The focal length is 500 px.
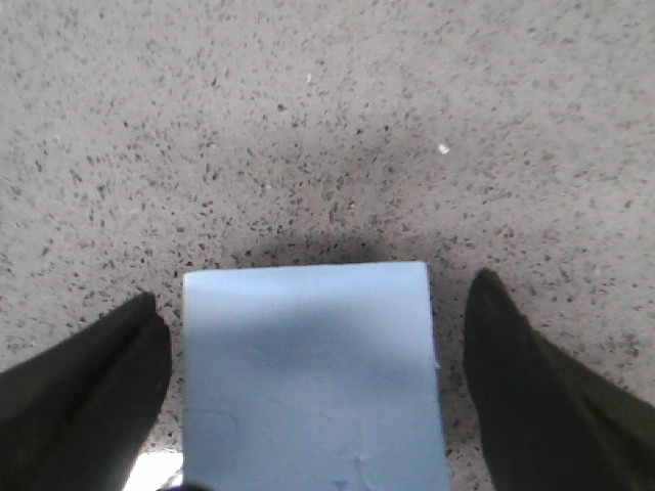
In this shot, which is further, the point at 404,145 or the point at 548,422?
the point at 404,145

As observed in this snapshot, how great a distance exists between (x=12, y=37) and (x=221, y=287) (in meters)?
0.154

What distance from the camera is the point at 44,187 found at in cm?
18.5

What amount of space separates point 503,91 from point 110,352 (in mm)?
169

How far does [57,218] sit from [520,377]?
164 mm

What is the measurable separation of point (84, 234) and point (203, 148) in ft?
0.171

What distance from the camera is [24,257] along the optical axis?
0.179 metres

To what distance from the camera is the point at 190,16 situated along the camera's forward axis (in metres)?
0.201

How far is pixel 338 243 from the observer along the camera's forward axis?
0.182 m

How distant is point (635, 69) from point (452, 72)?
0.235ft

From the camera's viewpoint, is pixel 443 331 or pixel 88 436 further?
pixel 443 331

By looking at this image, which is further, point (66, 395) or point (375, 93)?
point (375, 93)

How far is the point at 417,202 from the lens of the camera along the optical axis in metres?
0.186

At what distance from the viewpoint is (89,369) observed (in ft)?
0.256

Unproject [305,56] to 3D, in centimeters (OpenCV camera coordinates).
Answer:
(-0.9, -6.5, 19.8)

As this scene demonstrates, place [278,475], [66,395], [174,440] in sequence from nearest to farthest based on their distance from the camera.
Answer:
[66,395], [278,475], [174,440]

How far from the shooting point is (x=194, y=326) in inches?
4.63

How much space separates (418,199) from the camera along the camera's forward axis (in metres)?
0.186

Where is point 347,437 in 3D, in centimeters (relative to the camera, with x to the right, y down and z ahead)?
(0.4, 4.8, 11.2)

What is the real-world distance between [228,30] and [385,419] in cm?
15.8

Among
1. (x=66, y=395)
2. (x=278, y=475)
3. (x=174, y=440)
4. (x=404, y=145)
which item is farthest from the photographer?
(x=404, y=145)

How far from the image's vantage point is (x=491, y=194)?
0.613 feet

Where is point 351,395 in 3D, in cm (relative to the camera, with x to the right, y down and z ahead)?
(0.5, 3.9, 11.5)
